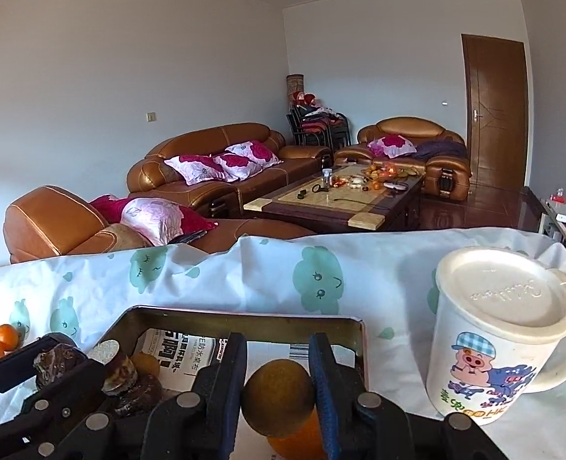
[request] What depth would a depth sensor at the camera report for the white lidded mug at (501, 334)?
[reply] About 0.11m from the camera.
[request] How far is pixel (429, 202) from where the picture was taken?
[reply] About 2.91m.
[request] Calculate the distance from pixel (92, 180) to the white lidded mug at (501, 334).
[reply] Around 2.72m, point to point.
[request] What's the depth of pixel (227, 182) in this frame?
[reply] 2.40m from the camera.
[request] Of the brownish-green round fruit at (278, 398) and pixel (91, 32), which is a longer way from the camera?
[reply] That's pixel (91, 32).
[request] I want to know how far pixel (272, 184) is from the camera.
[reply] 2.65m or so.
[request] How far away does pixel (92, 180) sit from the point where this was shot?
[reply] It's about 2.17m away.
[request] how far is it pixel (227, 182) to the brownish-green round fruit at (278, 398)
[reply] Roughly 2.39m.
